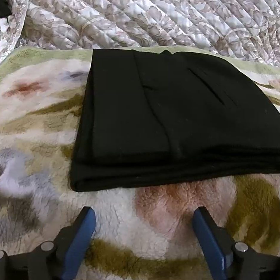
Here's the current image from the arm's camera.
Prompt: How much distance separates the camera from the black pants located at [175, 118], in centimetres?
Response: About 13.8 centimetres.

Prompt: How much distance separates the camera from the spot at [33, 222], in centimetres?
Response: About 9.7 centimetres.

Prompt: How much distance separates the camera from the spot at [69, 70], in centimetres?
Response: About 26.3 centimetres.

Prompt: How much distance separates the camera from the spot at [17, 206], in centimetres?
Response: About 10.2 centimetres.

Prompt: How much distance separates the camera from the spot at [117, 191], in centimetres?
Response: About 12.7 centimetres.

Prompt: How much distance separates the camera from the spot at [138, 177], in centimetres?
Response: About 12.6 centimetres.

